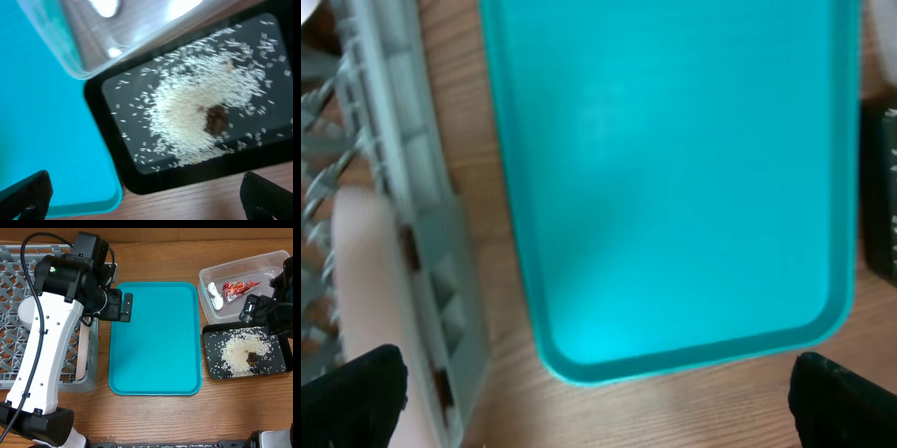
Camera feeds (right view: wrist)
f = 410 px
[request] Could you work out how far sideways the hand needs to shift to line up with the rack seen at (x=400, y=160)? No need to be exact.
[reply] 0.11 meters left, more or less.
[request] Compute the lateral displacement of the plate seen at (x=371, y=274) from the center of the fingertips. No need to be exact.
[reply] Should be 0.11 meters left.
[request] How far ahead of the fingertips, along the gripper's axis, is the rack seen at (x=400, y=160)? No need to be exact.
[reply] 0.15 meters forward.
